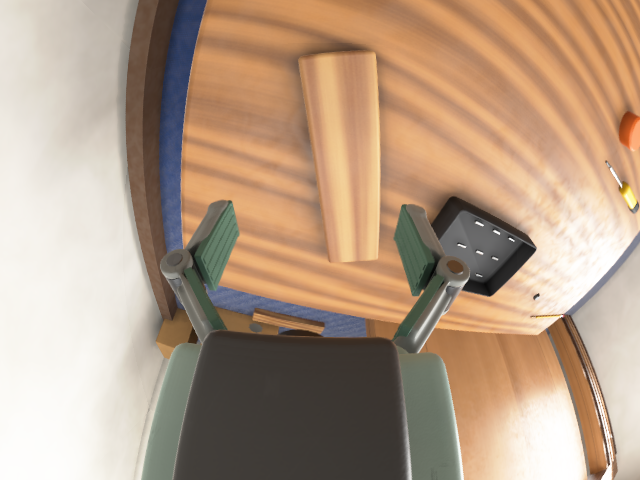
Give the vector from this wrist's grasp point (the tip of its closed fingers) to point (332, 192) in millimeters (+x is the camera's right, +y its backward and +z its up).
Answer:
(16, -136, 42)

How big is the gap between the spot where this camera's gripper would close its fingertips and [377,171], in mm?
147

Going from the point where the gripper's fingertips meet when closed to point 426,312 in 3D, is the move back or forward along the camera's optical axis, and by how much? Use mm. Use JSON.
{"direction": "back", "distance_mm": 58}

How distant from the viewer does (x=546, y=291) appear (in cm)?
44.1

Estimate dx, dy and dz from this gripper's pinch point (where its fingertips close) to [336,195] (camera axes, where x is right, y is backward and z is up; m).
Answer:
(0.020, -0.139, 0.039)

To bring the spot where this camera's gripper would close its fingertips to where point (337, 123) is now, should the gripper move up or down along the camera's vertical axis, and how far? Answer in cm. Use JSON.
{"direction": "up", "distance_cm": 10.0}

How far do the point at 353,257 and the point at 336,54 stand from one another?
0.25 m

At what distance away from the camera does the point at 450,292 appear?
0.09 metres

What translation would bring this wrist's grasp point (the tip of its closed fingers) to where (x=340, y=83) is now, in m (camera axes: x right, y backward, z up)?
(0.020, -0.059, 0.130)

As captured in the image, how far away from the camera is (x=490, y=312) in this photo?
48.3 cm

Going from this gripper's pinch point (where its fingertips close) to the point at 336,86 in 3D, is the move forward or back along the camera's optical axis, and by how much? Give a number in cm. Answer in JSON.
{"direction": "forward", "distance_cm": 6.1}

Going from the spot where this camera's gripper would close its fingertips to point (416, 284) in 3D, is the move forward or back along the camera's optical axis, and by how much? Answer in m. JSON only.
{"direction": "back", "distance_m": 0.030}

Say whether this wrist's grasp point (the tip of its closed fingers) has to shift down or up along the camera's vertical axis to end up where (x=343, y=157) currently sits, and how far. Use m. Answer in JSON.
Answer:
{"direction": "up", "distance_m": 0.073}

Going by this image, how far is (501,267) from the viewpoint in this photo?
1.219ft

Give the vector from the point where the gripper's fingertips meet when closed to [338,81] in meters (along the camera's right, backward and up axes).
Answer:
(0.019, -0.058, 0.132)

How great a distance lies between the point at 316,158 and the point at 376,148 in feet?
0.20

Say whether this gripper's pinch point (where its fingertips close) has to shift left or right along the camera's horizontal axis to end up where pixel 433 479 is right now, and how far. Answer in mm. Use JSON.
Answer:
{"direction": "right", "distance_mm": 25}

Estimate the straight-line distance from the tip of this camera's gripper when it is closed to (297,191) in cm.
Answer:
17.0

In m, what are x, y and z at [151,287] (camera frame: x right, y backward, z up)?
(-1.162, -1.443, -0.328)

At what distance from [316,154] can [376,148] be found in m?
0.06
